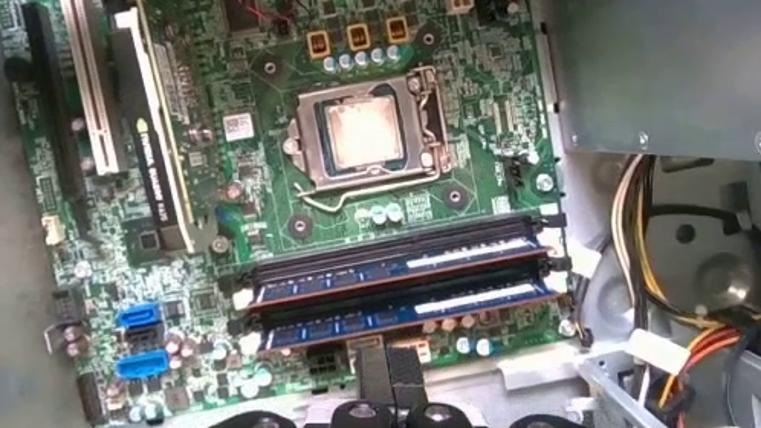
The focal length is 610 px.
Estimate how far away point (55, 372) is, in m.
0.27
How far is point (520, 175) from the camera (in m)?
0.28
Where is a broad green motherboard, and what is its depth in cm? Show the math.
Pixel: (321, 52)
Opposite edges: (25, 150), (538, 65)
Size in the image = sqrt((538 - 25)**2 + (150 - 65)**2) = 520 px
Real size ~ 24.4 cm
Depth = focal length * real size / size in the image = 610 * 24.4 / 520 = 28.6 cm
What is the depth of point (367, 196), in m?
0.29
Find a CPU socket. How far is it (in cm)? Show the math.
Pixel: (361, 136)
Opposite edges: (292, 158), (445, 124)
Size in the image = sqrt((445 - 292)**2 + (158 - 124)**2) = 157 px
Real size ~ 7.4 cm
Depth = focal length * real size / size in the image = 610 * 7.4 / 157 = 28.8 cm
